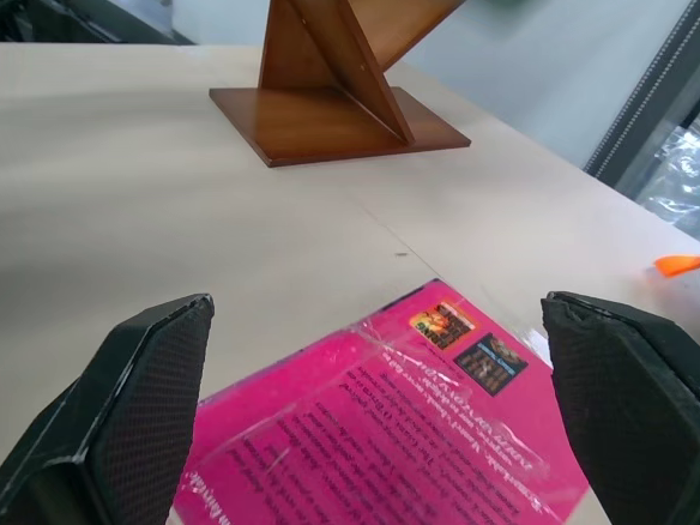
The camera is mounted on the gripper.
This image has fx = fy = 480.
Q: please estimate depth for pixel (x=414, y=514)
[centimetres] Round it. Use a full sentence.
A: Pixel (x=414, y=514) has a depth from the camera of 20 centimetres.
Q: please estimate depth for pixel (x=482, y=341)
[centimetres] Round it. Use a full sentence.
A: Pixel (x=482, y=341) has a depth from the camera of 31 centimetres.
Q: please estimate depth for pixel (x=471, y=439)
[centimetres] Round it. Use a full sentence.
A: Pixel (x=471, y=439) has a depth from the camera of 24 centimetres.
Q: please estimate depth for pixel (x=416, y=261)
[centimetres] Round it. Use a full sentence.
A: Pixel (x=416, y=261) has a depth from the camera of 38 centimetres.
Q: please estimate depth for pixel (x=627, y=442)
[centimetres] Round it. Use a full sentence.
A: Pixel (x=627, y=442) has a depth from the camera of 7 centimetres.
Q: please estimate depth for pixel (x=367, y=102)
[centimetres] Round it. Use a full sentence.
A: Pixel (x=367, y=102) has a depth from the camera of 53 centimetres.
